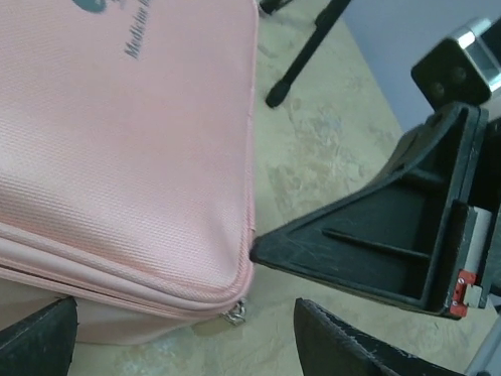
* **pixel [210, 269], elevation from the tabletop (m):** 0.096
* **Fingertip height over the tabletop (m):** 0.097
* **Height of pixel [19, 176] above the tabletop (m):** 0.101
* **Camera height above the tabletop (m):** 0.220
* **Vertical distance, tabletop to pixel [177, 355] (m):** 0.000
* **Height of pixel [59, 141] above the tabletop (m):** 0.101
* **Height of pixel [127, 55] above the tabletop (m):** 0.100
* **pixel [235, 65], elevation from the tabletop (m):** 0.097
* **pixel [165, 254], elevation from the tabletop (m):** 0.098
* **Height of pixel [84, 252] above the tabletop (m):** 0.094
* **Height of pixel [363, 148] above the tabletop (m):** 0.000
